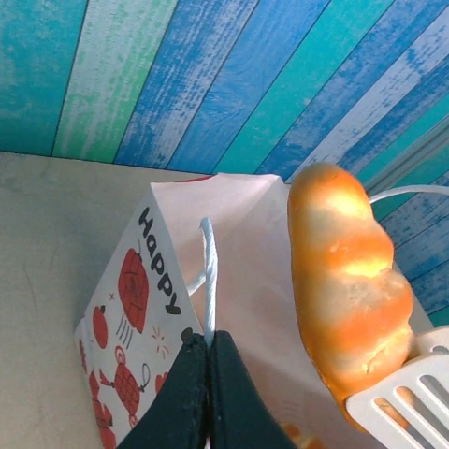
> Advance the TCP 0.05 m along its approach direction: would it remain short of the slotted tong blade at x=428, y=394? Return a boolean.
false
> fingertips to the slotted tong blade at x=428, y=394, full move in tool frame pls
9 cm right, then 6 cm down, then 3 cm forward
